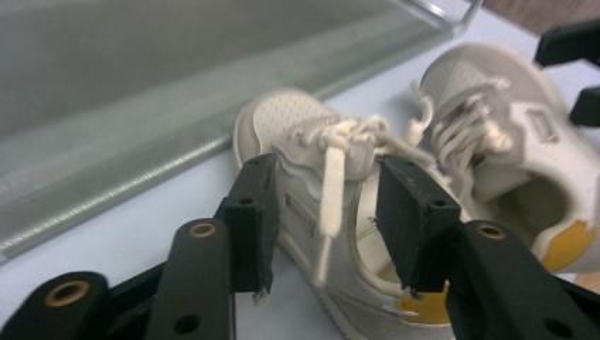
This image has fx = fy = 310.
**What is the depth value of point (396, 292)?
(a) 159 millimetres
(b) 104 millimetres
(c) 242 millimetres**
(b)

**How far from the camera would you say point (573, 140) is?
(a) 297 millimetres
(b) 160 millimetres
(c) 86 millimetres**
(b)

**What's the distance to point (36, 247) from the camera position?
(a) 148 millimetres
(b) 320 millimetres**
(a)

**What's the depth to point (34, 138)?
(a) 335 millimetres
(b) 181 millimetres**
(b)

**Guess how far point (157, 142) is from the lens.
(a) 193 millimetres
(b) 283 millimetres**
(a)

